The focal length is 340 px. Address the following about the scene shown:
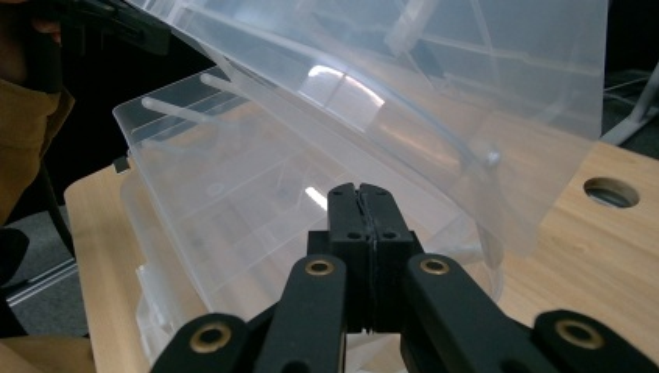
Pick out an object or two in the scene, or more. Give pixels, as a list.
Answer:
- open box [234,211]
- tilted lid [435,86]

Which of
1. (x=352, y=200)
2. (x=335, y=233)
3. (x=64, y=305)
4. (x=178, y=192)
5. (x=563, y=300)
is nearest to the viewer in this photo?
(x=335, y=233)

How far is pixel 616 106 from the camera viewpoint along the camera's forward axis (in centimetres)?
152.3

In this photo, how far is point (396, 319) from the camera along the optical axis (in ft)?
0.27

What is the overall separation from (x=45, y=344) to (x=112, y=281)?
0.08 metres

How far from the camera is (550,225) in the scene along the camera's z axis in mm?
349

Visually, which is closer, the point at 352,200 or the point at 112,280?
the point at 352,200

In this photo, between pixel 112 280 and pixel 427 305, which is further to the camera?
pixel 112 280

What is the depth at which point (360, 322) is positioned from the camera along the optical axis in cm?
8.2

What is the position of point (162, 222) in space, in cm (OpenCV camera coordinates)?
(-16.3, 3.5, 33.0)

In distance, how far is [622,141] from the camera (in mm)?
1336

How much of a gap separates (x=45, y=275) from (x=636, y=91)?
2.60 m

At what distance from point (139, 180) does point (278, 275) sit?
0.19 meters

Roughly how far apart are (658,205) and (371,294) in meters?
0.42

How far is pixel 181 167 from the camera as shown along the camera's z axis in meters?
0.36

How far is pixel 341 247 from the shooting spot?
0.08 meters

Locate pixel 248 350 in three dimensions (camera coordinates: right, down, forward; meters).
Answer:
(-0.014, 0.028, 0.057)

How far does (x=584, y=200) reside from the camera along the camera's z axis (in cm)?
36.6
